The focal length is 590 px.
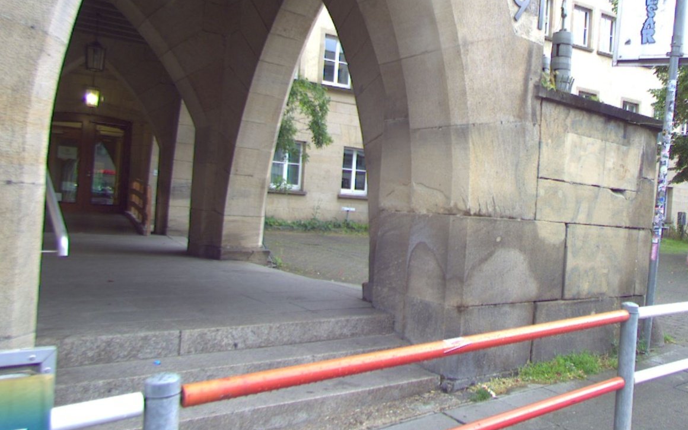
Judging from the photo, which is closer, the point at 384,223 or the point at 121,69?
the point at 384,223

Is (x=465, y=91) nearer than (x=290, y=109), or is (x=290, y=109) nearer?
(x=465, y=91)

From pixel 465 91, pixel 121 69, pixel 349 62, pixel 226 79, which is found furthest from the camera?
pixel 121 69

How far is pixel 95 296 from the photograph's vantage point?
460 cm

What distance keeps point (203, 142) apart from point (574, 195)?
17.5 feet

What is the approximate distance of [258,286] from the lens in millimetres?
5471

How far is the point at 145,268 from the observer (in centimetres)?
642

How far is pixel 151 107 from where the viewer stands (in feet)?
40.1

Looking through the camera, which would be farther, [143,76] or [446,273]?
[143,76]

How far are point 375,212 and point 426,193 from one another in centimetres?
85

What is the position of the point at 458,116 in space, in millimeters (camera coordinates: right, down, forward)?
(797, -662, 4026)

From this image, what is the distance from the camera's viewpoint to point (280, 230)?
19.0 m

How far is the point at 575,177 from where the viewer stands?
15.4 ft

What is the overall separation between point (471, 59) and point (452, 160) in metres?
0.69

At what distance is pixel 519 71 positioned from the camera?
168 inches

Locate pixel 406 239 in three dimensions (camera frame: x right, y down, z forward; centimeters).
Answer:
(49, 19, 458)

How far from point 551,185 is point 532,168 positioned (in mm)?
274

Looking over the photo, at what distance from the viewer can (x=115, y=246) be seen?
8723mm

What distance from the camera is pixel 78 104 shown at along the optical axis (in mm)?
16322

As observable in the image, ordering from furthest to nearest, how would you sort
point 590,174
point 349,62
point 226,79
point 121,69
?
1. point 121,69
2. point 226,79
3. point 349,62
4. point 590,174

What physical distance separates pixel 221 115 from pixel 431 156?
4.68m

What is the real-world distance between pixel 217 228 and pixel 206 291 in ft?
10.5

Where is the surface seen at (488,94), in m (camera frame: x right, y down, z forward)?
(1.03, -0.83, 4.09)
